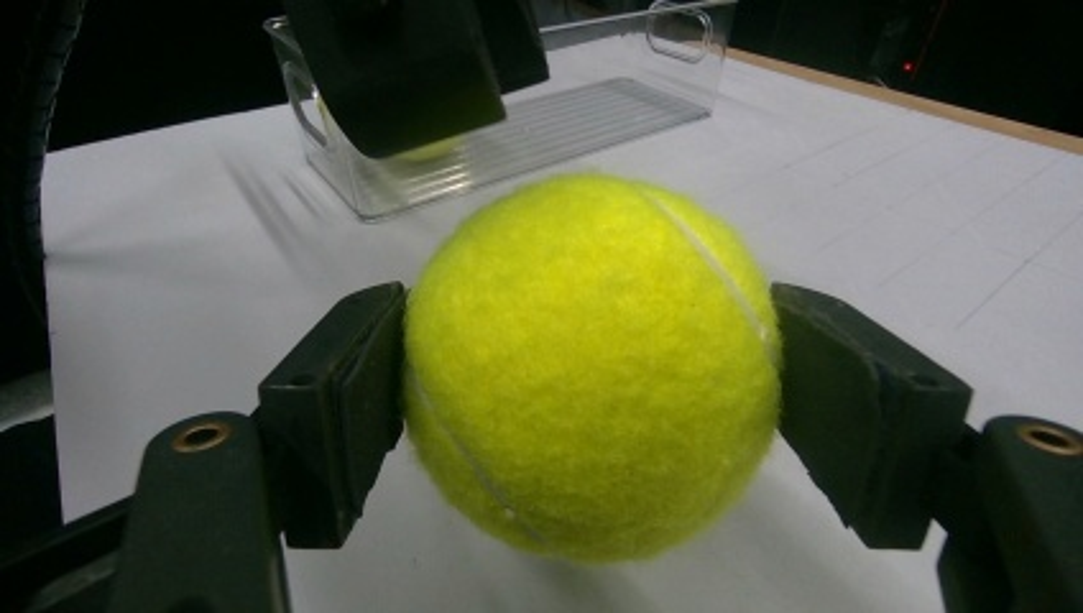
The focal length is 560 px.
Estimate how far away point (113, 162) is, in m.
0.314
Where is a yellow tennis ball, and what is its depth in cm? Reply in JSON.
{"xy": [591, 376], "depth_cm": 6.0}
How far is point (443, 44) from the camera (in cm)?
7.0
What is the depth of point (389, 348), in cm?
8.1
